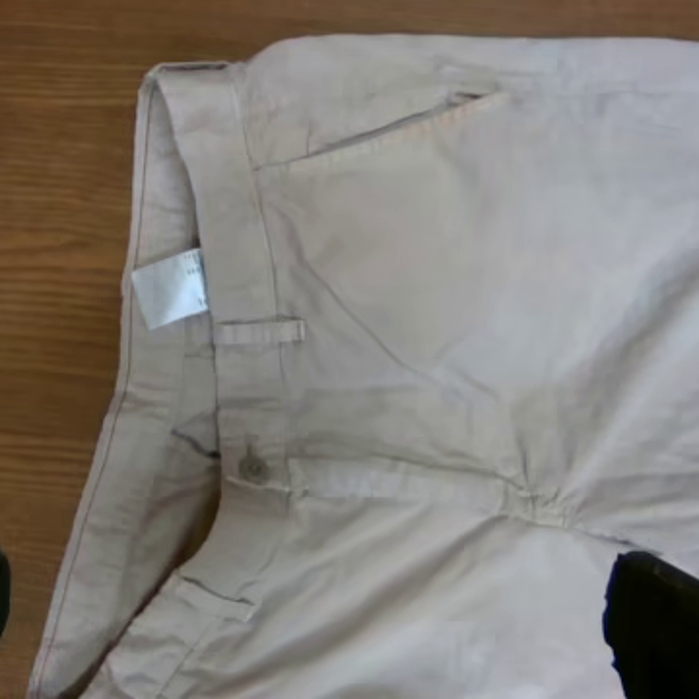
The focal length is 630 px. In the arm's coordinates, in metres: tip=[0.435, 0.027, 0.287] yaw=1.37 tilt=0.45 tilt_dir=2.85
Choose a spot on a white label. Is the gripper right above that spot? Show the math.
White label: pixel (167, 282)
Spot straight below the gripper: (286, 401)
Error right in the picture ≈ -0.073 m
Error up in the picture ≈ 0.072 m
Picture right, in the arm's axes = (cos(yaw), sin(yaw)) = (cos(1.37), sin(1.37)) = (0.199, 0.980)
Picture up, in the arm's axes = (-sin(yaw), cos(yaw)) = (-0.980, 0.199)
Move = error right · picture right + error up · picture up = -0.073 · (0.199, 0.980) + 0.072 · (-0.980, 0.199) = (-0.085, -0.057) m
Goal = tip + move = (0.435, 0.027) + (-0.085, -0.057) = (0.350, -0.030) m
Distance to move = √((-0.085)² + (-0.057)²) = 0.102 m
Lined up (within 0.02 m)? 0.102 ≥ 0.02, so no
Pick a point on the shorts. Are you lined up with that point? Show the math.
Shorts: pixel (552, 356)
Spot straight below the gripper: (286, 401)
Error right in the picture ≈ 0.165 m
Error up in the picture ≈ 0.030 m
Picture right, in the arm's axes = (cos(yaw), sin(yaw)) = (cos(1.37), sin(1.37)) = (0.199, 0.980)
Picture up, in the arm's axes = (-sin(yaw), cos(yaw)) = (-0.980, 0.199)
Move = error right · picture right + error up · picture up = 0.165 · (0.199, 0.980) + 0.030 · (-0.980, 0.199) = (0.003, 0.168) m
Goal = tip + move = (0.435, 0.027) + (0.003, 0.168) = (0.438, 0.195) m
Distance to move = √(0.003² + 0.168²) = 0.168 m
Lined up (within 0.02 m)? 0.168 ≥ 0.02, so no
